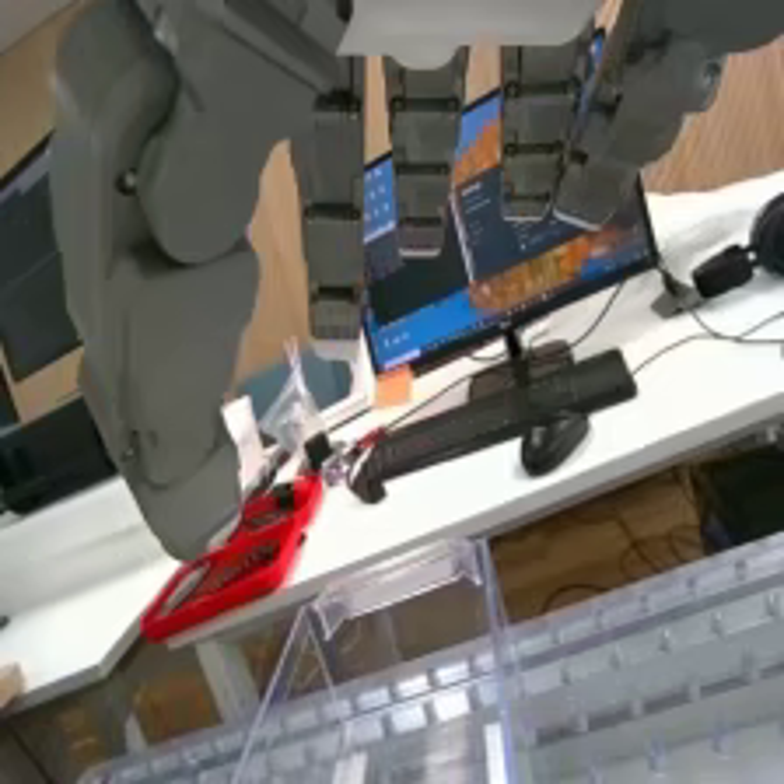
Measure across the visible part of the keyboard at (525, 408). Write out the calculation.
Real size ≈ 44.0 cm
Edges: (356, 478), (625, 368)
Size in pixels = √((625 - 356)² + (478 - 368)²) = 291 px
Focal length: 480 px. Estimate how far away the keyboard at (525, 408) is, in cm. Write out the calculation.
Distance = focal length · real size / size in pixels = 480 · 44.0 / 291 = 72.6 cm
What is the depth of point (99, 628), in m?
0.744
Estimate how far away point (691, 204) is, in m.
0.872
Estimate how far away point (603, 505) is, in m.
1.972
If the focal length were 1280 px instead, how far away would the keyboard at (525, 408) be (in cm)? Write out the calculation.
Distance = focal length · real size / size in pixels = 1280 · 44.0 / 291 = 193.5 cm
